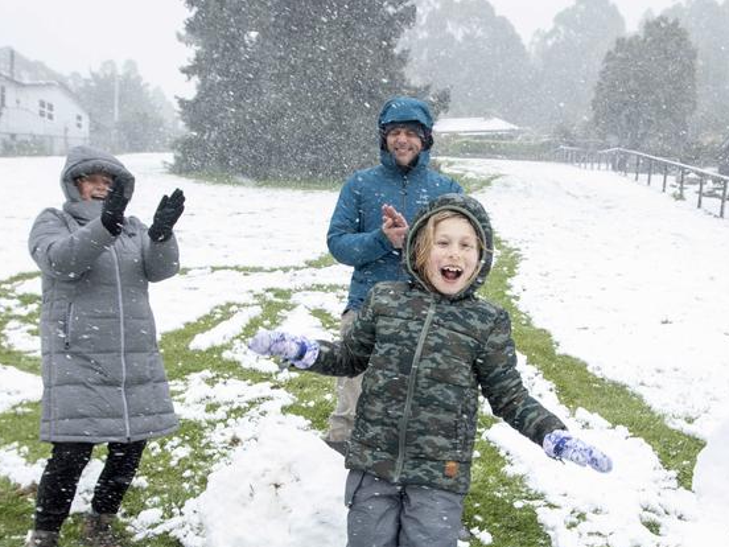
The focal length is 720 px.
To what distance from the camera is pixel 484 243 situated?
2.65m

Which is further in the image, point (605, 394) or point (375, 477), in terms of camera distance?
point (605, 394)

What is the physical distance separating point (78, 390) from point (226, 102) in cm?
2523

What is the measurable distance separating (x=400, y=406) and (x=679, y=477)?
8.47 feet

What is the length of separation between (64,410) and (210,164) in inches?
988

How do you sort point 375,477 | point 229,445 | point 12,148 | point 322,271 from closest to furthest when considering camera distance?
point 375,477, point 229,445, point 322,271, point 12,148

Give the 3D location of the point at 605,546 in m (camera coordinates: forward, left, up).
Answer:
(3.45, -1.22, -1.37)

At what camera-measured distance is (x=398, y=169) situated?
381cm

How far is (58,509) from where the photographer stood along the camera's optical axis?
10.8 ft

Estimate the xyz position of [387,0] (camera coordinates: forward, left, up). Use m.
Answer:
(26.13, -0.92, 9.52)

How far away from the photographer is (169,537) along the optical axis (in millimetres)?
3613

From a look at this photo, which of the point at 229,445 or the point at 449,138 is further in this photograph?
the point at 449,138

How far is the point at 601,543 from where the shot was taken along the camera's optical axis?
137 inches

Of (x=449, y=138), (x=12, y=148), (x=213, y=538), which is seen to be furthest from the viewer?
(x=449, y=138)

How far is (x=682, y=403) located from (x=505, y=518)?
2382 millimetres

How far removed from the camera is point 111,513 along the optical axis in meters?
3.57

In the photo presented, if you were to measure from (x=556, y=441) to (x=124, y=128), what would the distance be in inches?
2630

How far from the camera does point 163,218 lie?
3.23 m

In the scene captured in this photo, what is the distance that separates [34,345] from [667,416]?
561 cm

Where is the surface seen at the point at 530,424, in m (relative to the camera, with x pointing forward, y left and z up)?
(2.48, -0.59, -0.54)

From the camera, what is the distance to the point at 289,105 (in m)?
24.8

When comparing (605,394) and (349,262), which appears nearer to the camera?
(349,262)

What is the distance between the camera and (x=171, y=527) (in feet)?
12.1
